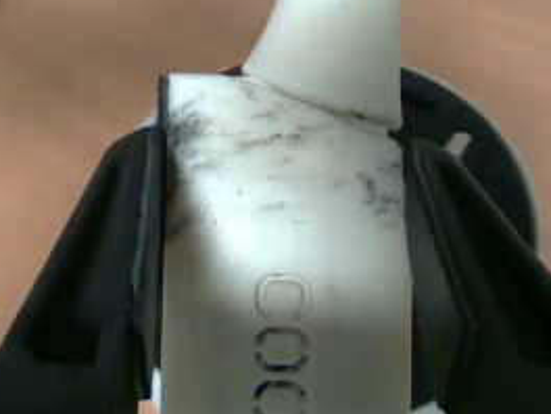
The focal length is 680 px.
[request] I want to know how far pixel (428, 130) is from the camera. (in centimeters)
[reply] roughly 24.5 cm
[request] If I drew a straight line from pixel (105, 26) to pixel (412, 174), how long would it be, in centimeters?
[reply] roughly 52.4 cm
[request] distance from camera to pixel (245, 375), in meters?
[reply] roughly 0.115 m
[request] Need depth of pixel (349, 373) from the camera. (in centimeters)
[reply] roughly 11.6 cm
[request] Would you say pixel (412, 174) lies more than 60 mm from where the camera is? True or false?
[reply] true
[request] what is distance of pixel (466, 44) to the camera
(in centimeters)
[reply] roughly 53.7 cm
